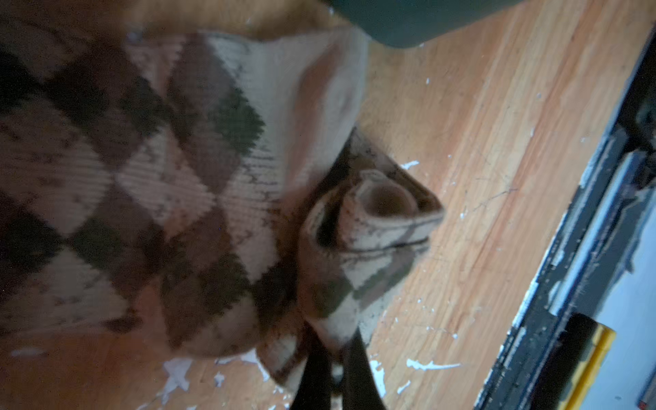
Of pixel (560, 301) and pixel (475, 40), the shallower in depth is pixel (475, 40).
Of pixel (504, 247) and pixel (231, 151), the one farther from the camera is pixel (504, 247).
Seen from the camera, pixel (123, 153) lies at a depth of 2.8 inches.
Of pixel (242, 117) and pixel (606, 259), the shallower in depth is pixel (242, 117).
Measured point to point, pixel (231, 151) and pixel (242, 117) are 0.4 inches apart.
